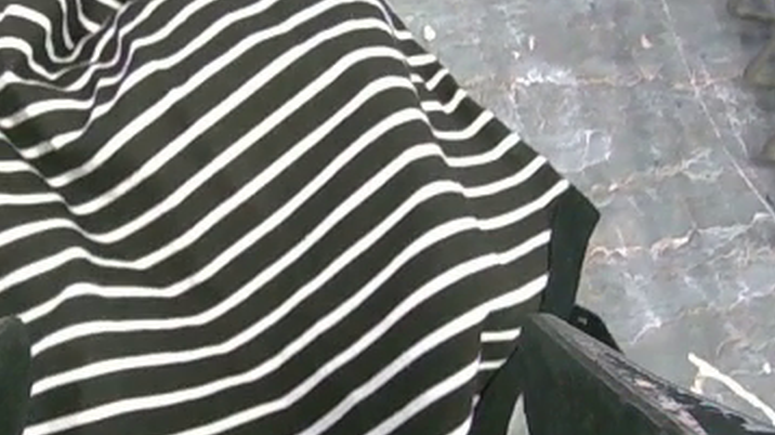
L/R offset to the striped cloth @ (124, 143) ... 0.04 m left
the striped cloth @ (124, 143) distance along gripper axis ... 0.06 m
